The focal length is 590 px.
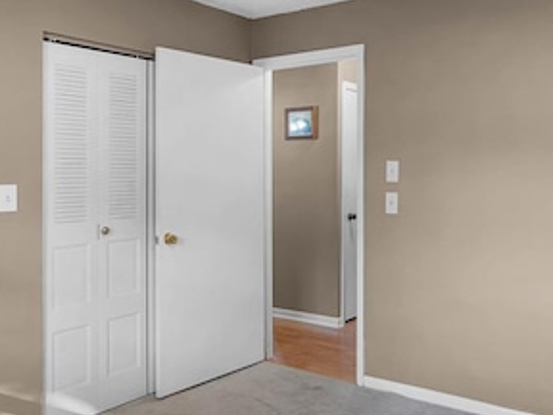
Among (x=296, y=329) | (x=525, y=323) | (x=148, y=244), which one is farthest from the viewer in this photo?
(x=296, y=329)

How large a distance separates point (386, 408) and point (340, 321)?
5.63ft

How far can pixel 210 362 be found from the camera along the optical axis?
3846mm

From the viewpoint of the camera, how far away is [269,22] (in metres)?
4.05

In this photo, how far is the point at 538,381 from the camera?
2.86m

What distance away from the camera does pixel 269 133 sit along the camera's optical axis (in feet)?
13.7

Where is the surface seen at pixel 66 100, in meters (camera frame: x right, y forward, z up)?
(-1.06, 3.24, 0.56)

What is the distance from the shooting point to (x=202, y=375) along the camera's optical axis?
12.5ft

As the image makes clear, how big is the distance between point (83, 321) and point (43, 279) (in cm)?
34

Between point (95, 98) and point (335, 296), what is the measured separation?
101 inches

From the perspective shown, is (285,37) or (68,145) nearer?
(68,145)

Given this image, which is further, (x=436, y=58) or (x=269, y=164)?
(x=269, y=164)

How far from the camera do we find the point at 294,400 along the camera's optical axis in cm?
344

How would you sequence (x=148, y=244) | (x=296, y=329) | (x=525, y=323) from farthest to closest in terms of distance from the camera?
(x=296, y=329)
(x=148, y=244)
(x=525, y=323)

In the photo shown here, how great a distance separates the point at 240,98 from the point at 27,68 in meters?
1.33

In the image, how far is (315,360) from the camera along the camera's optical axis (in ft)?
13.7

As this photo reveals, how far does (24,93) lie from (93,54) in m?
0.45

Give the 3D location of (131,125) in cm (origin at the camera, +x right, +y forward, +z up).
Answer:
(-80, 352, 47)

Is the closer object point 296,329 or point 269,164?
point 269,164

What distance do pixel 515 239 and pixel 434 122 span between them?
2.61 ft

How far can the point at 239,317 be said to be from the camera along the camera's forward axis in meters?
4.01

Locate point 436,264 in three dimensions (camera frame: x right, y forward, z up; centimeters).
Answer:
(91, 324, -32)

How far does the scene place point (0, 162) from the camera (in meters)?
2.99
